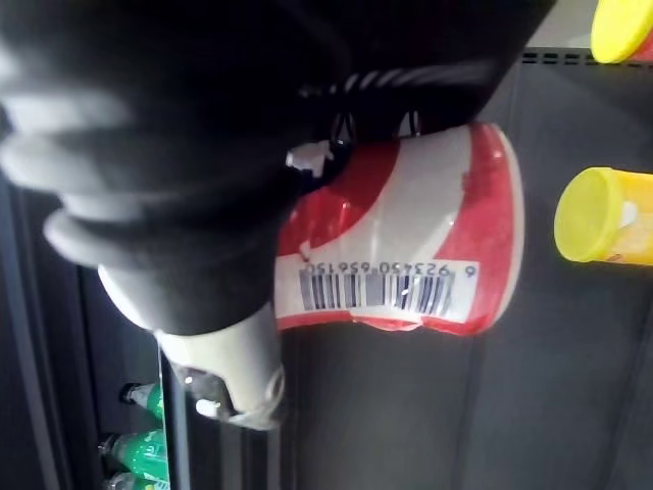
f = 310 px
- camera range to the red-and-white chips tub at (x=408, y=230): 0.082 metres
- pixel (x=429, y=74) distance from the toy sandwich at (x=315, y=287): not in the image
